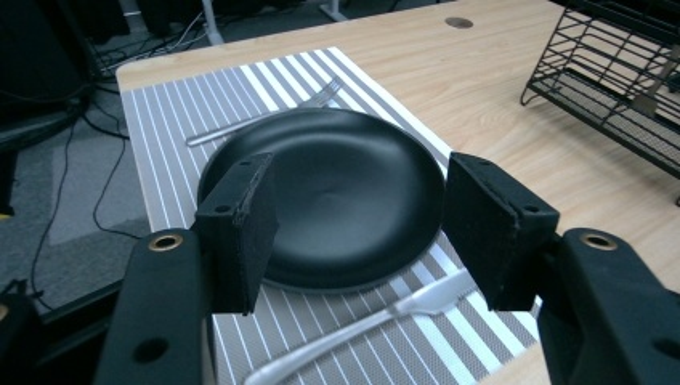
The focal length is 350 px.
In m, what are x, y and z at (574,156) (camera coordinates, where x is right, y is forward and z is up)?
(0.259, 0.380, 0.040)

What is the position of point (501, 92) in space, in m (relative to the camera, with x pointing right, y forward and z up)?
(0.215, 0.461, 0.134)

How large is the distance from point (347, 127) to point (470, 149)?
0.451 feet

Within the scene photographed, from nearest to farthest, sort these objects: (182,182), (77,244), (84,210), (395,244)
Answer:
(395,244) → (182,182) → (77,244) → (84,210)

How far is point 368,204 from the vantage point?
1.045ft

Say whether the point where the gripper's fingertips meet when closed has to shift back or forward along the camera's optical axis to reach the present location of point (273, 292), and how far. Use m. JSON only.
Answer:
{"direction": "forward", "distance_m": 0.155}

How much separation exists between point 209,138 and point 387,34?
35.7 cm

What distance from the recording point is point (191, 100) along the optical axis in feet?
1.398

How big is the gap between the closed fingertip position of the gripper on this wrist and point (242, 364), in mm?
182

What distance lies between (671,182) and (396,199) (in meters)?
0.293

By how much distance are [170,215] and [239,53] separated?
0.989 ft

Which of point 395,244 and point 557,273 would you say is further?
point 395,244

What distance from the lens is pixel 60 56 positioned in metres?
1.275

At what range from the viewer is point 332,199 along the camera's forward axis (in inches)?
12.64

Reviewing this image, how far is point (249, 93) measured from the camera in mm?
438

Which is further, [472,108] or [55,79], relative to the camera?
[55,79]

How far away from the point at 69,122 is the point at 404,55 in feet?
4.847

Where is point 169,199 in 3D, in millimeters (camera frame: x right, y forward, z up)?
(-157, 319, -6)

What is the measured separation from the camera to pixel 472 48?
54.5 centimetres

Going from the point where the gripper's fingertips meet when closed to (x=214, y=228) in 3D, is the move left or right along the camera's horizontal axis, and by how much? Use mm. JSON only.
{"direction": "left", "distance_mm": 32}

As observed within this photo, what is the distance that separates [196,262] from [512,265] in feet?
0.220

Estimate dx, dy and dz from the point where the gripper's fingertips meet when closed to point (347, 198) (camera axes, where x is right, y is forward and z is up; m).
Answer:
(0.002, 0.215, -0.010)

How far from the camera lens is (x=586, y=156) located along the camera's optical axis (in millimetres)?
381

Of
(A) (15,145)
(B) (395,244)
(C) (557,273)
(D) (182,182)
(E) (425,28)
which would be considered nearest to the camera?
(C) (557,273)

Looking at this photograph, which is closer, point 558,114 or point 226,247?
point 226,247

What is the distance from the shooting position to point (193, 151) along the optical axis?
363 millimetres

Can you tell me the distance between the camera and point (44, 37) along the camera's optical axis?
1.212 meters
